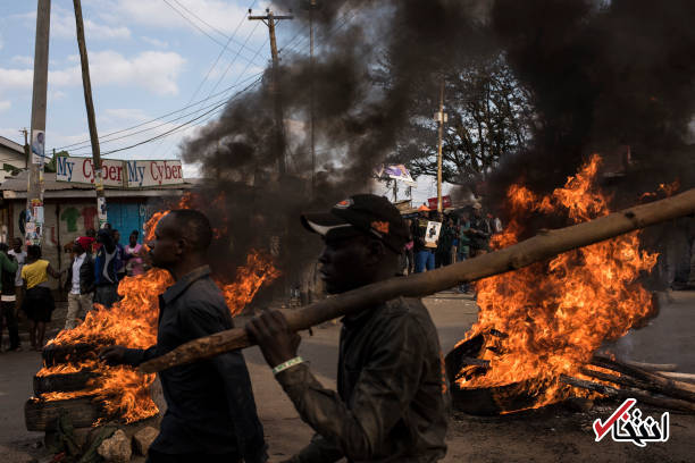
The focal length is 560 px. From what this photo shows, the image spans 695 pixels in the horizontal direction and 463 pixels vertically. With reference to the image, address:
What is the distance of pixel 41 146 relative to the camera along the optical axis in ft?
33.8

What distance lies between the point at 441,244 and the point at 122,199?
32.7ft

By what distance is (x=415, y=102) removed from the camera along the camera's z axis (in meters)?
9.57

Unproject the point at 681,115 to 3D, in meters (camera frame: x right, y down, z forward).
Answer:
(3.89, -1.35, 6.49)

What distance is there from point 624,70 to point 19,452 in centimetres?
740

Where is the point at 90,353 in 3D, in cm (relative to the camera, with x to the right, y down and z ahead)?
(-220, 104, 477)

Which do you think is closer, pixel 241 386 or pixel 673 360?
pixel 241 386

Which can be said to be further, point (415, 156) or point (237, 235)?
point (415, 156)

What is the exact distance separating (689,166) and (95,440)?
677 centimetres

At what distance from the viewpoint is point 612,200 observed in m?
6.23

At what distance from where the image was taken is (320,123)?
345 inches

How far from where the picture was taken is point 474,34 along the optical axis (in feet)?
24.8

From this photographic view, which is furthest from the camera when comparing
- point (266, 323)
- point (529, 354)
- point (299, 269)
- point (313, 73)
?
point (299, 269)

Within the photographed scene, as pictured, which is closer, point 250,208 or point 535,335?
point 535,335

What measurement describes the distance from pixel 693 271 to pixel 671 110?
10343 millimetres

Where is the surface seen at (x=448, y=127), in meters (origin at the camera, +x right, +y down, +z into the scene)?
(4.98, -5.15, 27.66)

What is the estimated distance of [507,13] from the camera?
7195 millimetres

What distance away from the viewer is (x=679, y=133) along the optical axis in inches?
261

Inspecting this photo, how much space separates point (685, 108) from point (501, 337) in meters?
3.57

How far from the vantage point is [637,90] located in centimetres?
645

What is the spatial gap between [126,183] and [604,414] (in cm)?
1398

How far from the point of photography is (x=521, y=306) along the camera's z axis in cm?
573

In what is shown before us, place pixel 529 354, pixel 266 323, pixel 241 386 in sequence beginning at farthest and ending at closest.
pixel 529 354 > pixel 241 386 > pixel 266 323
